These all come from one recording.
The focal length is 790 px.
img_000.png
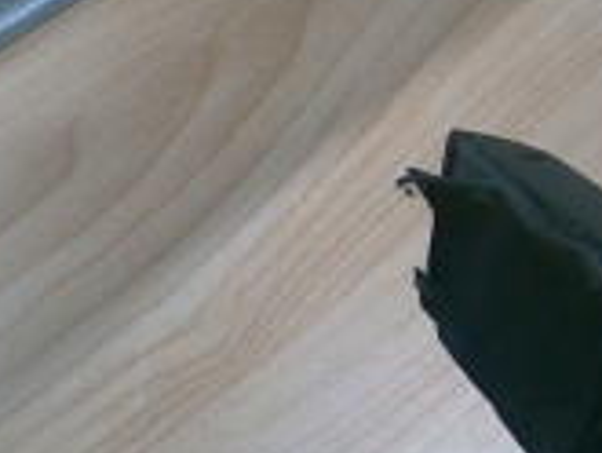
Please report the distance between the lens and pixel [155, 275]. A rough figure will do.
8 in.

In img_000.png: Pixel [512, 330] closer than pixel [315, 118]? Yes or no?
Yes.

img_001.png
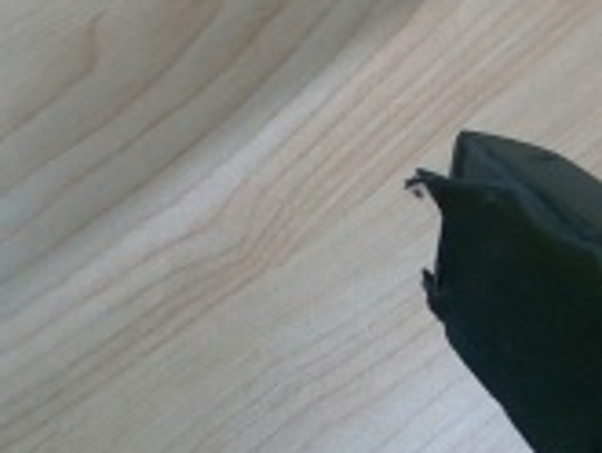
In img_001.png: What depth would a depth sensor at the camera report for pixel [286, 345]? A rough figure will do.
8 in.

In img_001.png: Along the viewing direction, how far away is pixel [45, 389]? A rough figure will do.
7 in.

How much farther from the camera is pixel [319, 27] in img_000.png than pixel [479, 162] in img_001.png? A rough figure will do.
6 in.

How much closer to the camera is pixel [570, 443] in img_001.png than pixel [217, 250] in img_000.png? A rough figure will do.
5 in.

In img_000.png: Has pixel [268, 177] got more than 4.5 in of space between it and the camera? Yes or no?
Yes.

